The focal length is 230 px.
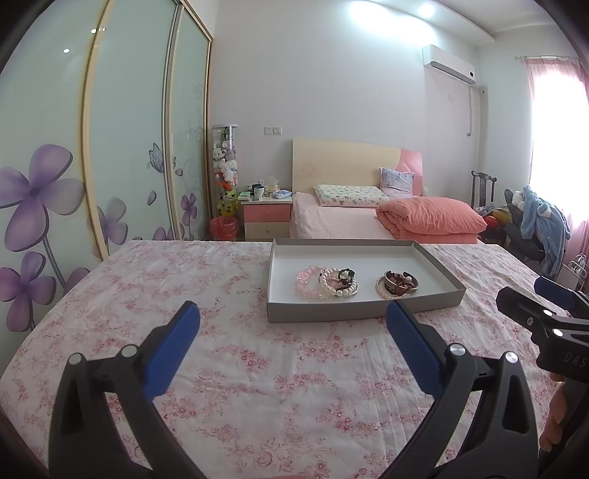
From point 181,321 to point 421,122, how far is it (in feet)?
9.440

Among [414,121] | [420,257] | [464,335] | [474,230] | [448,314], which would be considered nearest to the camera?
[464,335]

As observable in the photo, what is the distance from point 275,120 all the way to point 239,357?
2249 mm

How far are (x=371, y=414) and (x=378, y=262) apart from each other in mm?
322

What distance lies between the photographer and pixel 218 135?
75.32 inches

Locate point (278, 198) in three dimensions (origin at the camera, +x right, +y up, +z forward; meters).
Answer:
(-0.139, 0.382, 2.046)

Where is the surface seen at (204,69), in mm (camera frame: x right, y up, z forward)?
(-885, 1703, 1645)

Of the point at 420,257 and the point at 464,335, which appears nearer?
the point at 464,335

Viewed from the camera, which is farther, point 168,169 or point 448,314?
point 168,169

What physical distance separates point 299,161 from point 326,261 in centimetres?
188.9

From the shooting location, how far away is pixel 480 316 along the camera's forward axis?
26.7cm

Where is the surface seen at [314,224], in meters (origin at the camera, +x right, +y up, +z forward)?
(0.136, 0.105, 1.506)

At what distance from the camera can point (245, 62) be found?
1.751 m

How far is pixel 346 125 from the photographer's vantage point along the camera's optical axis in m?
2.086

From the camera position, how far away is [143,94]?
0.881 metres

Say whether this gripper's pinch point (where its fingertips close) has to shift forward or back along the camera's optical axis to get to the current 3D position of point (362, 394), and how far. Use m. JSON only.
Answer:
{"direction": "forward", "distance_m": 0.055}

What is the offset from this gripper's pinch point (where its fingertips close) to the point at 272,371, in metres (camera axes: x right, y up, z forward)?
(-0.022, -0.108, 0.086)

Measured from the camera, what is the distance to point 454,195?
2433mm

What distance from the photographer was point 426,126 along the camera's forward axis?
2087mm

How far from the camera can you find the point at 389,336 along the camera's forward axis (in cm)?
26.1

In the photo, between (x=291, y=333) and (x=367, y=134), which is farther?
(x=367, y=134)

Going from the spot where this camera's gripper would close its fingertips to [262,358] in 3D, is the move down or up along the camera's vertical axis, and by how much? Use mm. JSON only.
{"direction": "down", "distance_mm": 100}

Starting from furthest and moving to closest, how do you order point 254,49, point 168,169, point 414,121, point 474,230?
point 414,121
point 254,49
point 168,169
point 474,230

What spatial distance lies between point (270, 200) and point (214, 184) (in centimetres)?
71.4

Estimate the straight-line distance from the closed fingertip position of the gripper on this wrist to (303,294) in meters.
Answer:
0.215

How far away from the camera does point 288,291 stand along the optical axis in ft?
1.159

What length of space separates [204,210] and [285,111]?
1.286m
